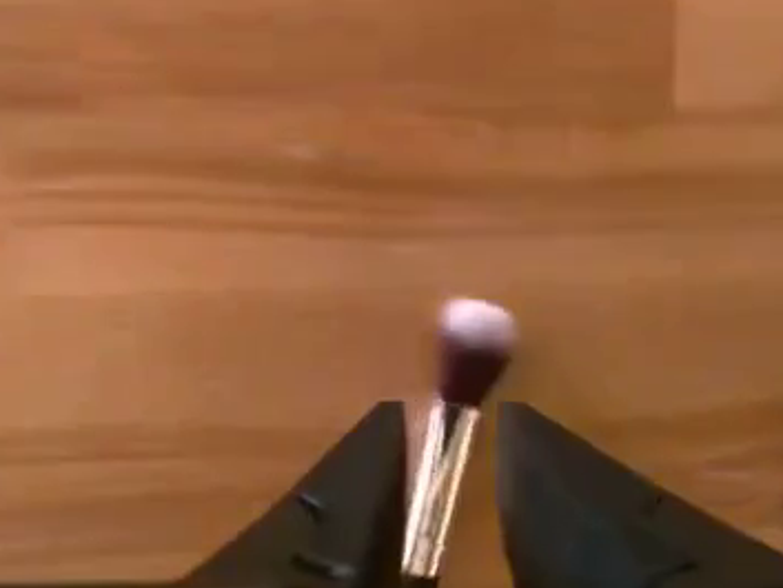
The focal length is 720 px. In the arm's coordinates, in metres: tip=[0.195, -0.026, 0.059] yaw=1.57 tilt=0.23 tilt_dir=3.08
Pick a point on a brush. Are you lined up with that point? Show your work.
Brush: pixel (451, 438)
Where the gripper would land: (430, 340)
Gap right in the image ~ 0.005 m
Gap up in the image ~ -0.025 m
Image right, in the arm's axes = (cos(yaw), sin(yaw)) = (cos(1.57), sin(1.57)) = (0.001, 1.000)
Image up, in the arm's axes = (-sin(yaw), cos(yaw)) = (-1.000, 0.001)
Move = gap right * image right + gap up * image up = 0.005 * (0.001, 1.000) + (-0.025) * (-1.000, 0.001) = (0.025, 0.005) m
Target = tip + move = (0.195, -0.026) + (0.025, 0.005) = (0.220, -0.021) m
Length of the move = sqrt(0.025**2 + 0.005**2) = 0.025 m
Lined up (within 0.02 m)? 0.025 >= 0.02, so no
